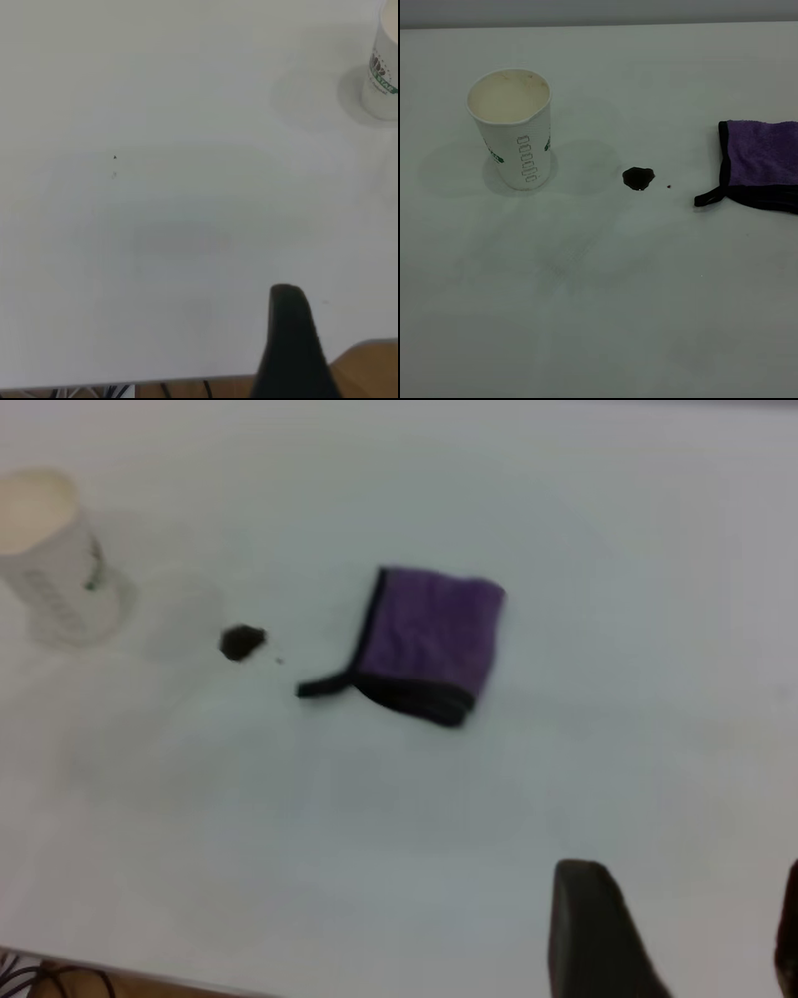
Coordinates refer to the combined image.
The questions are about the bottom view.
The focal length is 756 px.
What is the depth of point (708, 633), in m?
0.59
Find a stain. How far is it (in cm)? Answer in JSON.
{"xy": [240, 640], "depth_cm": 62.2}
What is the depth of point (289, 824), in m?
0.53
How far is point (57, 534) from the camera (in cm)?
53.2
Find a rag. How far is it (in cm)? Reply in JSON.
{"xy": [431, 643], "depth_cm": 58.6}
